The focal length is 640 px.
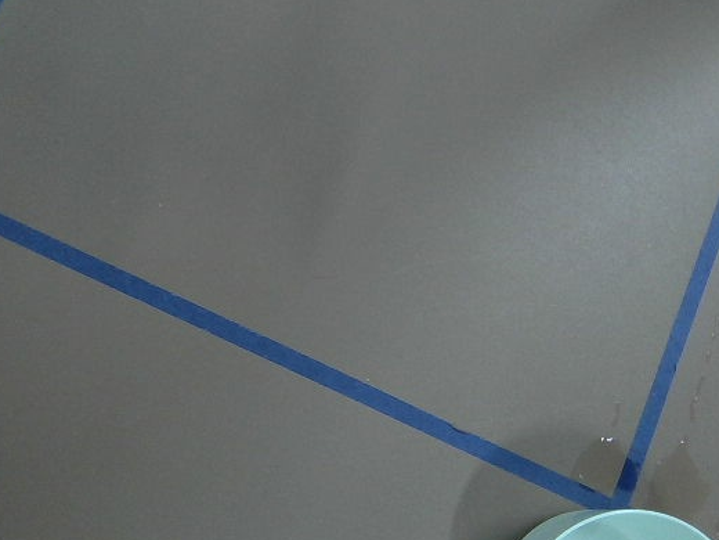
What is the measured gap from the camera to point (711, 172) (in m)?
0.37

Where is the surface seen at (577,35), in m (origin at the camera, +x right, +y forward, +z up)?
(0.121, 0.367, 0.130)

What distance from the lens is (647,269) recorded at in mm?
357

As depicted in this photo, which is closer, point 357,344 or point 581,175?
point 357,344

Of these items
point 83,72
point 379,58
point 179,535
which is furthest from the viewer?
point 379,58

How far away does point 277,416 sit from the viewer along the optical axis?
1.040 ft

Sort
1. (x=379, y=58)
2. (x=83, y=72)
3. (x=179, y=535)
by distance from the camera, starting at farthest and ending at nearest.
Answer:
1. (x=379, y=58)
2. (x=83, y=72)
3. (x=179, y=535)

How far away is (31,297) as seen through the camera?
306 millimetres

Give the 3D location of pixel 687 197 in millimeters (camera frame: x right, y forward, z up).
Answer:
(183, 366, 40)

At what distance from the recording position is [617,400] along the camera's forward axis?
34.5cm

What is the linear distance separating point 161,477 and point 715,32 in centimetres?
39.0

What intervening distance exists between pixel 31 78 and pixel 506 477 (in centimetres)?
31.5

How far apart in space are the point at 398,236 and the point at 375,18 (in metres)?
0.12

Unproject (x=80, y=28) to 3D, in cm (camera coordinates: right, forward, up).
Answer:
(-14.2, 32.6, 12.3)

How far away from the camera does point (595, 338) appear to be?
0.35 metres

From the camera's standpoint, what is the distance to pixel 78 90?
12.68 inches

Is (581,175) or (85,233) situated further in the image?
(581,175)

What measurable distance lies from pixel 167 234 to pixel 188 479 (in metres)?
0.12

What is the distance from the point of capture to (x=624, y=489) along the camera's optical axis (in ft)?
1.11

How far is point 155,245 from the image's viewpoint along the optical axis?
1.045 ft

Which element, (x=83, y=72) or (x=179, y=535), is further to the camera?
(x=83, y=72)

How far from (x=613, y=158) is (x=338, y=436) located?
0.699 ft

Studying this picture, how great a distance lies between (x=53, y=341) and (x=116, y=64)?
0.14m
